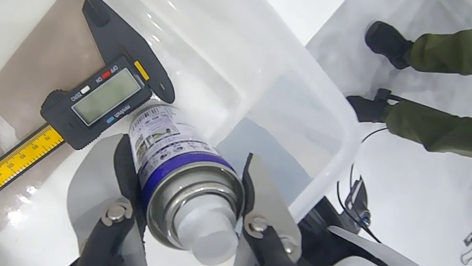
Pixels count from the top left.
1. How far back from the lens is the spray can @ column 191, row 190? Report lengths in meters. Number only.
0.106
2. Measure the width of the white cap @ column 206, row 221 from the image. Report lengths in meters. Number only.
0.024
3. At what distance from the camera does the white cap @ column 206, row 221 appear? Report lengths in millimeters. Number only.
100
